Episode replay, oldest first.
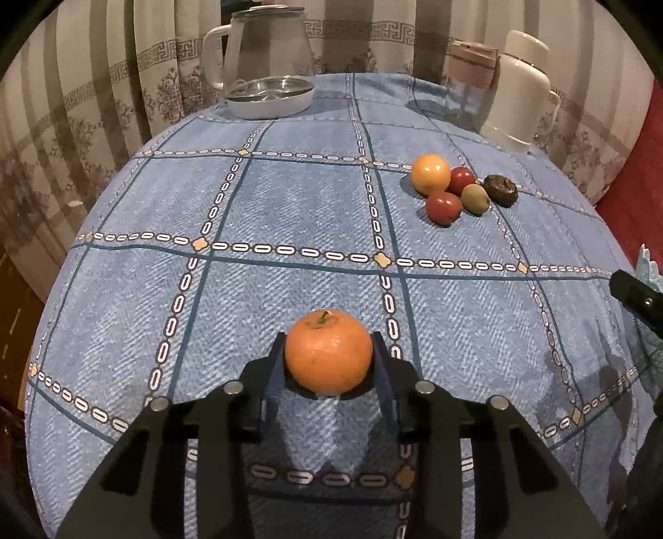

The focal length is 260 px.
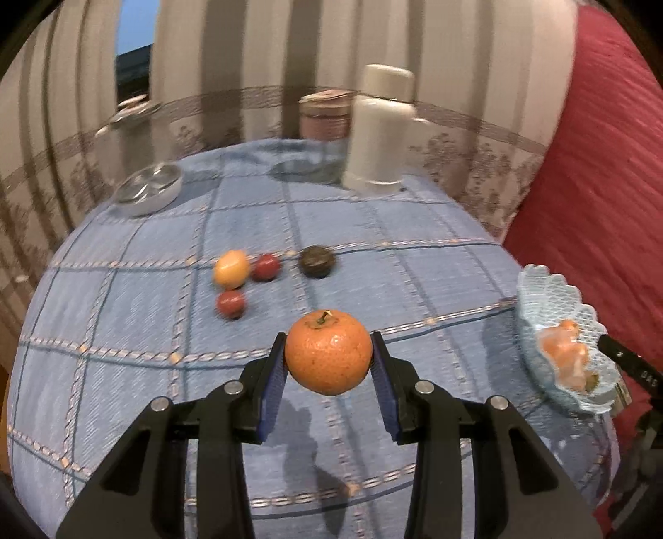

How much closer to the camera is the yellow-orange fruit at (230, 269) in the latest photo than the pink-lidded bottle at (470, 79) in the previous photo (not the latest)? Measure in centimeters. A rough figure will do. 4
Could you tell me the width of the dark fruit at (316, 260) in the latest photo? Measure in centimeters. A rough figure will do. 4
